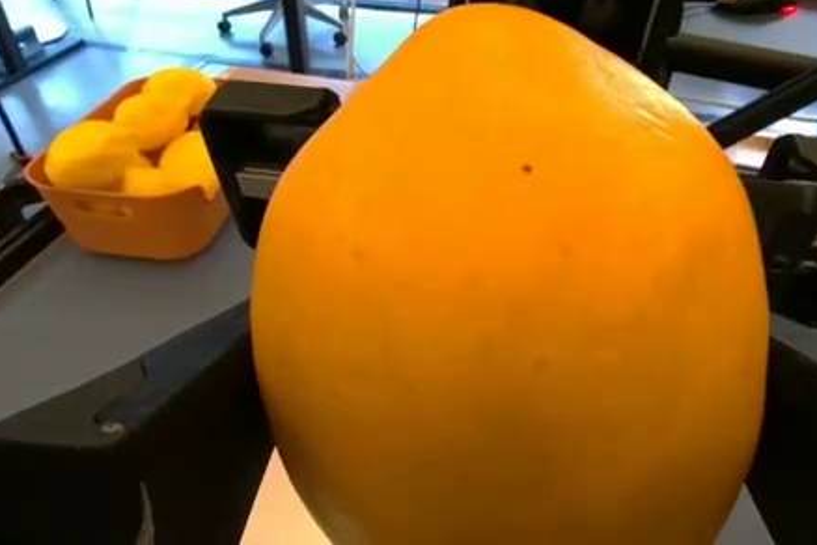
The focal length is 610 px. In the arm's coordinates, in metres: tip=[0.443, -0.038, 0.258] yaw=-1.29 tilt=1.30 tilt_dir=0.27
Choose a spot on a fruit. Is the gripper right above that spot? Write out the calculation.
Fruit: pixel (510, 314)
Where the gripper would land: (499, 321)
Error right in the picture ≈ -0.004 m
Error up in the picture ≈ -0.032 m
Picture right, in the arm's axes = (cos(yaw), sin(yaw)) = (cos(-1.29), sin(-1.29)) = (0.277, -0.961)
Picture up, in the arm's axes = (-sin(yaw), cos(yaw)) = (0.961, 0.277)
Move = error right × picture right + error up × picture up = -0.004 × (0.277, -0.961) + (-0.032) × (0.961, 0.277) = (-0.032, -0.005) m
New position = tip + move = (0.443, -0.038) + (-0.032, -0.005) = (0.411, -0.043) m
Length of the move = √((-0.032)² + (-0.005)²) = 0.032 m
Lined up (within 0.02 m)? 0.032 ≥ 0.02, so no
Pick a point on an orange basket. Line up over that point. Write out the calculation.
Orange basket: pixel (159, 228)
Where the gripper would land: (499, 321)
Error right in the picture ≈ -0.231 m
Error up in the picture ≈ 0.310 m
Picture right, in the arm's axes = (cos(yaw), sin(yaw)) = (cos(-1.29), sin(-1.29)) = (0.277, -0.961)
Picture up, in the arm's axes = (-sin(yaw), cos(yaw)) = (0.961, 0.277)
Move = error right × picture right + error up × picture up = -0.231 × (0.277, -0.961) + 0.310 × (0.961, 0.277) = (0.234, 0.308) m
New position = tip + move = (0.443, -0.038) + (0.234, 0.308) = (0.677, 0.270) m
Length of the move = √(0.234² + 0.308²) = 0.387 m
Already lined up (within 0.02 m)? 0.387 ≥ 0.02, so no
